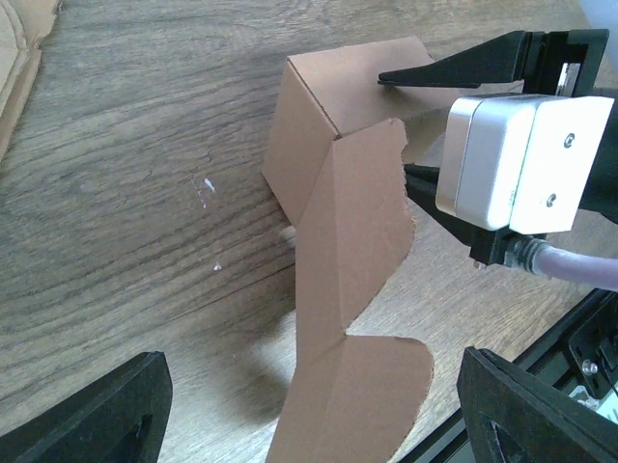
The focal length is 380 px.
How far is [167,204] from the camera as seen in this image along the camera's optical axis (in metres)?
0.27

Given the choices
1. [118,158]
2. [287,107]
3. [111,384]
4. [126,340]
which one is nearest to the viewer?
[111,384]

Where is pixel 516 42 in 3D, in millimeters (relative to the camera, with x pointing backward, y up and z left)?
(-151, 77, -82)

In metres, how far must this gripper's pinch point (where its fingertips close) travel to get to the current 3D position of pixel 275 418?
0.20

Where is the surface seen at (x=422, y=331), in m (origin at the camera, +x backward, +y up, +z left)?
(-0.332, -0.085, -0.096)

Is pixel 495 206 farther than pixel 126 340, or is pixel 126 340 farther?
pixel 126 340

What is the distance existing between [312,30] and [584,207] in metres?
0.29

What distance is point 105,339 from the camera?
24.2cm

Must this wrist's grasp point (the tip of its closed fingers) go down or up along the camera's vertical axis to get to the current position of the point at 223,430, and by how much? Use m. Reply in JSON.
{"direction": "down", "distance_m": 0.099}

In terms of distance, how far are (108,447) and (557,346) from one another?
43.7 centimetres

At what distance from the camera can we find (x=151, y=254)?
263 millimetres

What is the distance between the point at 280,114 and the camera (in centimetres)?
23.6

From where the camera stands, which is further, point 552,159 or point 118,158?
point 118,158

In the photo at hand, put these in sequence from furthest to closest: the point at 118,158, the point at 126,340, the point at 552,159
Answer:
the point at 118,158 → the point at 126,340 → the point at 552,159

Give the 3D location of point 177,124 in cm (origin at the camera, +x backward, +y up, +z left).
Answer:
(-28.9, 8.5, 10.4)

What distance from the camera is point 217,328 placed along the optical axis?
0.27m

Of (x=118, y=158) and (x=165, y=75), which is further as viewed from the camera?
(x=165, y=75)

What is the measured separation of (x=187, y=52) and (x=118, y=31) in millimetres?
52

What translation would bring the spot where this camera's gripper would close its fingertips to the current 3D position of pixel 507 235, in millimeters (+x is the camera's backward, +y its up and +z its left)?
(-35, 34, -67)

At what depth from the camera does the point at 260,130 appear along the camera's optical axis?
0.31 meters

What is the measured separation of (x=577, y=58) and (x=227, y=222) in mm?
228

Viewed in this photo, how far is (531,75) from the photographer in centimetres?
16.2

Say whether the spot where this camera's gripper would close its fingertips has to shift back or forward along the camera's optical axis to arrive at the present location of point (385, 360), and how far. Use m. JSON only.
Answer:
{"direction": "forward", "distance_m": 0.028}

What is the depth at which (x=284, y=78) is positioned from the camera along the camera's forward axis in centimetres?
21.6

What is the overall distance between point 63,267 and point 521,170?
261 millimetres

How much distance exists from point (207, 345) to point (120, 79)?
207 millimetres

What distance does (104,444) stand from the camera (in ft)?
0.22
